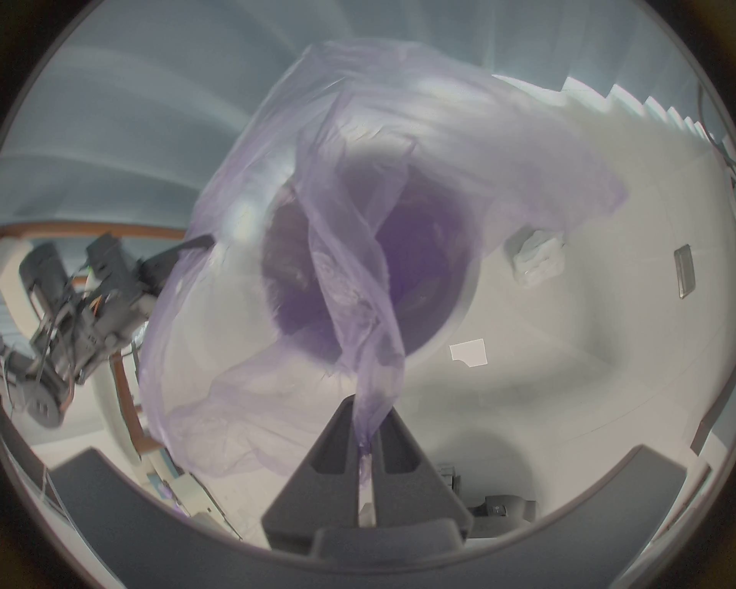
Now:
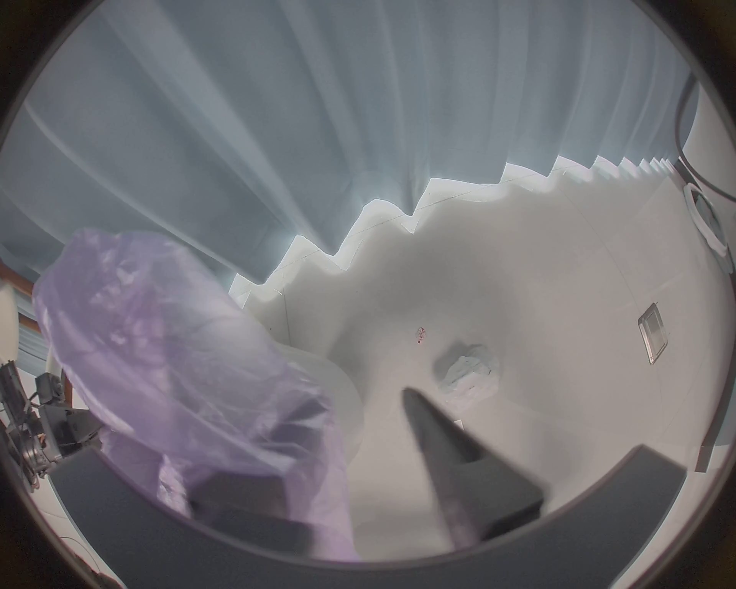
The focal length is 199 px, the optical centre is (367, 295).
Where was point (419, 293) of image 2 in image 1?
[490, 177]
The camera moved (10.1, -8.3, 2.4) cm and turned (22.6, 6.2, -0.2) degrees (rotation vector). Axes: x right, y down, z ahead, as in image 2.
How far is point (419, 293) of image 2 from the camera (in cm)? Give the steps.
Same point in image 1: (490, 177)
Lens distortion: too large to triangulate
Estimated depth ≈ 38.2 cm
